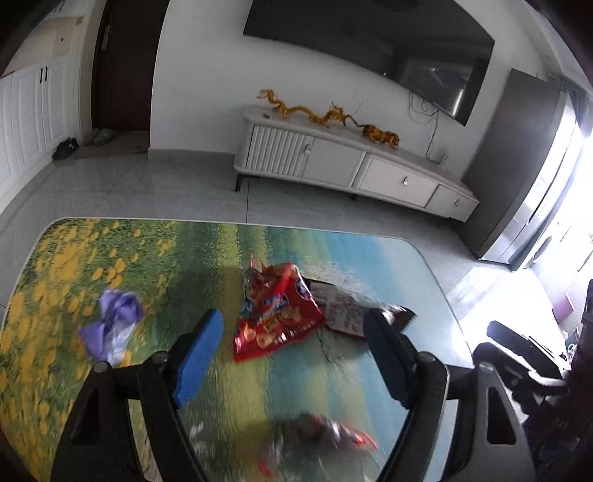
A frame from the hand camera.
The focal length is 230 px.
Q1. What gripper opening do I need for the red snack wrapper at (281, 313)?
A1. 2.7 inches

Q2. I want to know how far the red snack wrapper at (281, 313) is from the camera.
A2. 7.3 inches

